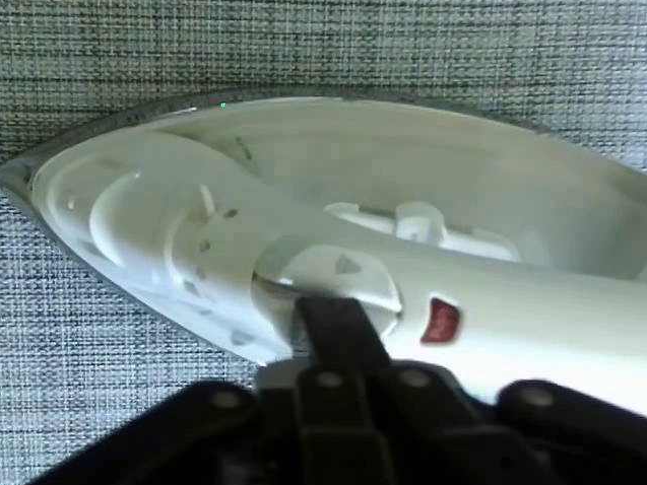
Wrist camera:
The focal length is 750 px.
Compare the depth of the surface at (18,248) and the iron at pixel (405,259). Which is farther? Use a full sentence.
Of the surface at (18,248) and the iron at pixel (405,259), the more remote from the camera is the surface at (18,248).
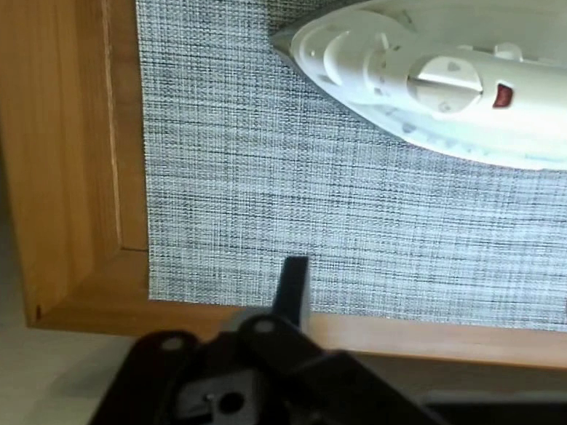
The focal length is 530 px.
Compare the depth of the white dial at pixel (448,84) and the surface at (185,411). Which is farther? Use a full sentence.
Of the white dial at pixel (448,84) and the surface at (185,411), the more remote from the camera is the white dial at pixel (448,84).
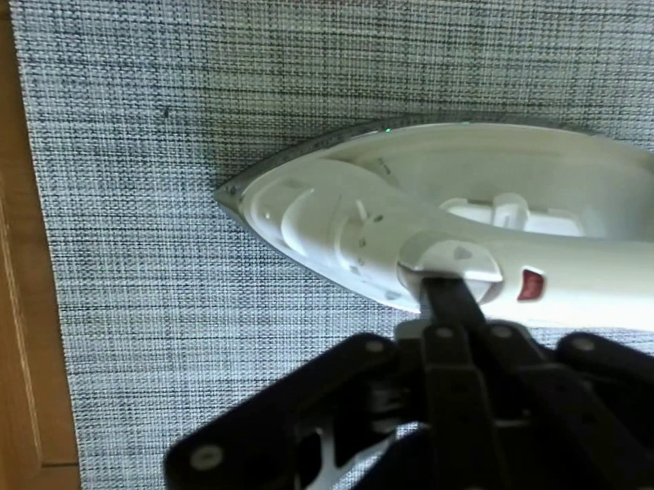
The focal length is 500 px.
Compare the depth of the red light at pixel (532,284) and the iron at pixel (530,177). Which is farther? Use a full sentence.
Of the red light at pixel (532,284) and the iron at pixel (530,177), the more remote from the camera is the iron.
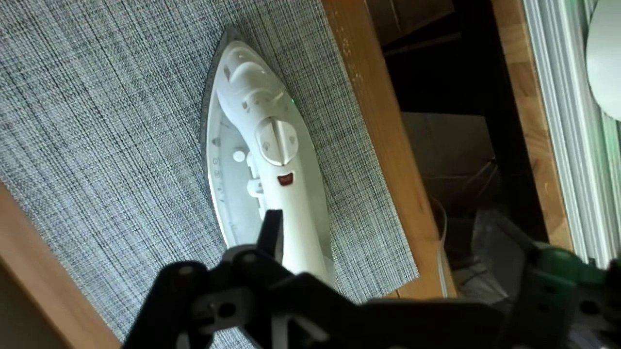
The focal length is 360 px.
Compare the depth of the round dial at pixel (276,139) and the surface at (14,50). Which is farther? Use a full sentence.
Of the round dial at pixel (276,139) and the surface at (14,50), the more remote from the camera is the surface at (14,50).
